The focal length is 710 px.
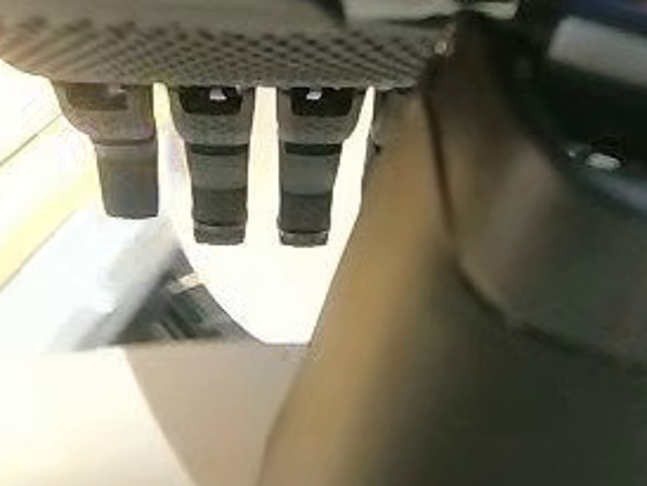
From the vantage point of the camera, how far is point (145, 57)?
0.08 meters

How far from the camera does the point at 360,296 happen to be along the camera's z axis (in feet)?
0.21

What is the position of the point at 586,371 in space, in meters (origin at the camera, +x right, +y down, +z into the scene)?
(0.020, 0.010, 0.056)

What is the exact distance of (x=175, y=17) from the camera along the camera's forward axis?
2.80 inches

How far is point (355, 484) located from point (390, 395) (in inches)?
0.42

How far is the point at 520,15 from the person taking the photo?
0.06 metres

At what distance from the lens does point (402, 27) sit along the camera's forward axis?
0.07m

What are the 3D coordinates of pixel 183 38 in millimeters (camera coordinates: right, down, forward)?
(-15, -21, 76)

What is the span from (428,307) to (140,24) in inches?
1.61

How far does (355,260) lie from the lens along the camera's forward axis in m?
0.06

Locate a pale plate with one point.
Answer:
(109,451)

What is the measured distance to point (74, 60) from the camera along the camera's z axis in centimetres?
8.2

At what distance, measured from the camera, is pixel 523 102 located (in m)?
0.05

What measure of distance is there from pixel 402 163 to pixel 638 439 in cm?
2.9
